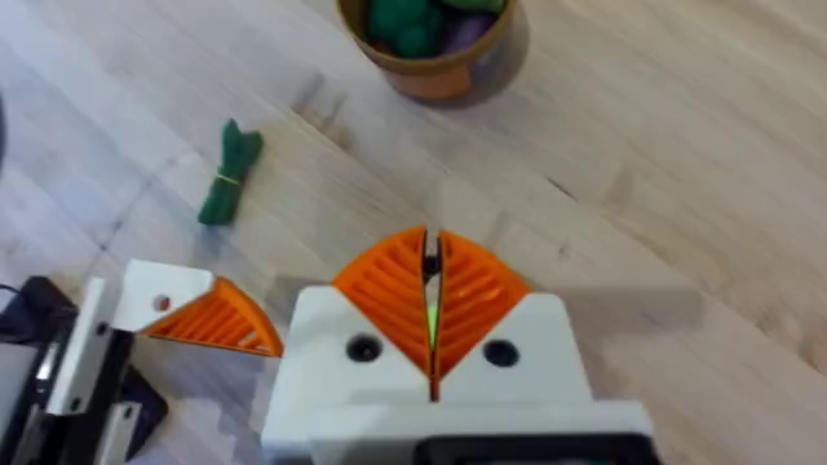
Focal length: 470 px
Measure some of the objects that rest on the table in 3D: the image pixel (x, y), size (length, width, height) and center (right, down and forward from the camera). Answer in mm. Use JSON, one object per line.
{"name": "green cloth bundle", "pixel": [240, 150], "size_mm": [98, 28, 26], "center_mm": [-173, -52, 451]}

